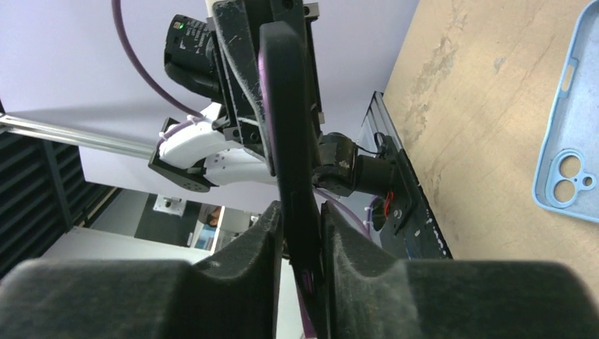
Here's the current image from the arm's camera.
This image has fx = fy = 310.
Taking depth into account, point column 138, row 316 and point column 18, row 183 are 318.8 cm apart.
For point column 138, row 316 versus point column 506, row 27, closer to the camera is point column 138, row 316.
Point column 1, row 166 has a depth from the camera of 208.6 cm.
